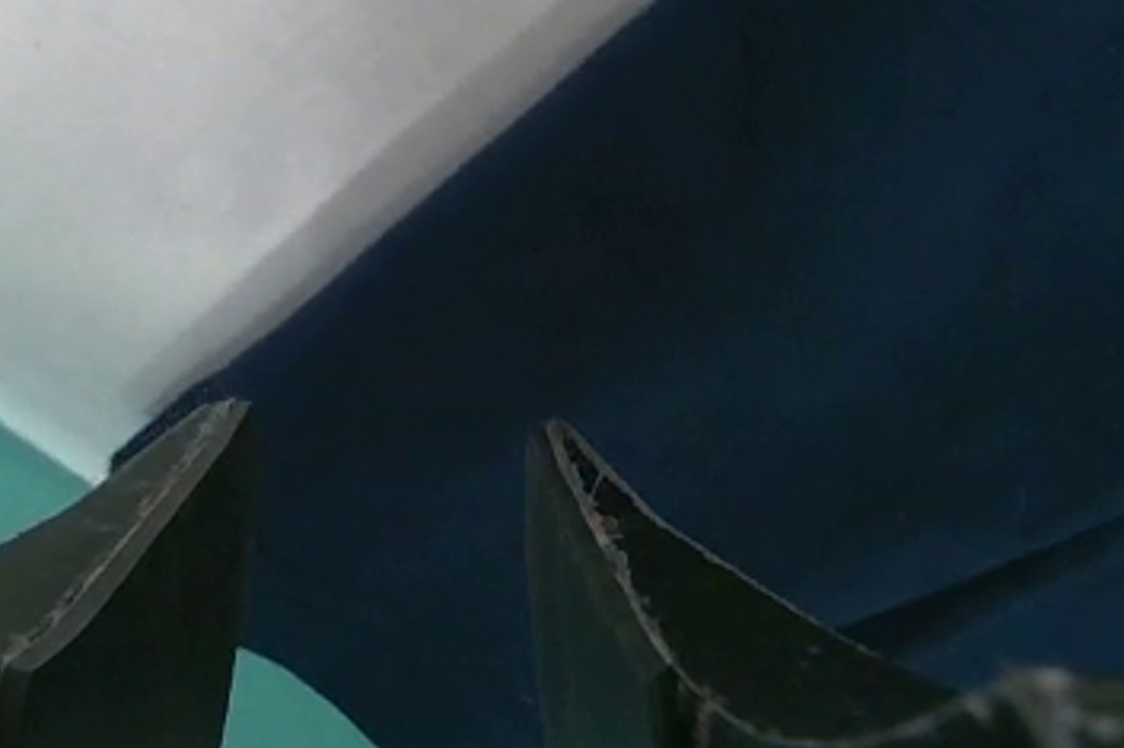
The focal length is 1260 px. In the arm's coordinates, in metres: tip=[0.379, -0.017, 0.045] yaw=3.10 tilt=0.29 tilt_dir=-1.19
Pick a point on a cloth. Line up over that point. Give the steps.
Cloth: at (944, 160)
Where the gripper would land: (417, 291)
Offset right in the image ~ 0.064 m
Offset up in the image ~ 0.029 m
Image right, in the arm's axes = (cos(yaw), sin(yaw)) = (cos(3.10), sin(3.10)) = (-0.999, 0.042)
Image up, in the arm's axes = (-sin(yaw), cos(yaw)) = (-0.042, -0.999)
Move = offset right * image right + offset up * image up = 0.064 * (-0.999, 0.042) + 0.029 * (-0.042, -0.999) = (-0.065, -0.026) m
Goal = tip + move = (0.379, -0.017) + (-0.065, -0.026) = (0.314, -0.043) m
Length of the move = sqrt((-0.065)**2 + (-0.026)**2) = 0.070 m
Lined up before moving (within 0.02 m)? 0.070 >= 0.02, so no
